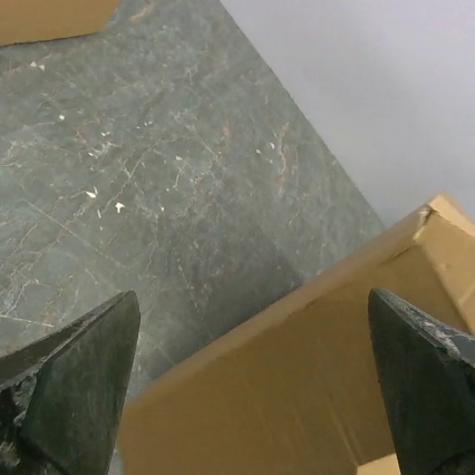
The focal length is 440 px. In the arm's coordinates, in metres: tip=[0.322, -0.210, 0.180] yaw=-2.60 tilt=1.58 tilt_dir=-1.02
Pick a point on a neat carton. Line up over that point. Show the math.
Neat carton: at (316, 418)
Where the gripper would land: (47, 423)
Offset right in the picture ≈ 0.060 m
Offset up in the picture ≈ -0.021 m
Picture right, in the arm's axes = (cos(yaw), sin(yaw)) = (cos(-2.60), sin(-2.60)) = (-0.857, -0.516)
Picture up, in the arm's axes = (-sin(yaw), cos(yaw)) = (0.516, -0.857)
Move = offset right × picture right + offset up × picture up = 0.060 × (-0.857, -0.516) + (-0.021) × (0.516, -0.857) = (-0.062, -0.013) m
Target = tip + move = (0.322, -0.210) + (-0.062, -0.013) = (0.260, -0.223) m
Length of the move = √((-0.062)² + (-0.013)²) = 0.063 m
Lined up already (within 0.02 m)? 0.063 ≥ 0.02, so no
